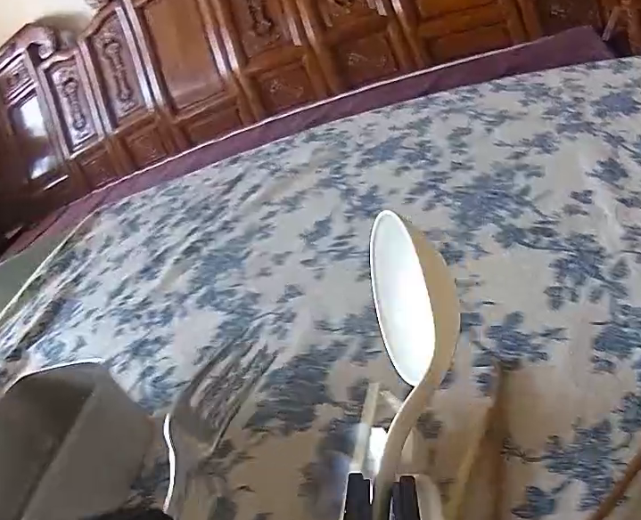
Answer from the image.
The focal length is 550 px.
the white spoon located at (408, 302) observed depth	162 mm
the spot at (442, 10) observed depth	1139 mm
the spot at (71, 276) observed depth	658 mm
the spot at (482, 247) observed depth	335 mm
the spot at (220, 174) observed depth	703 mm
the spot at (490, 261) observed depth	319 mm
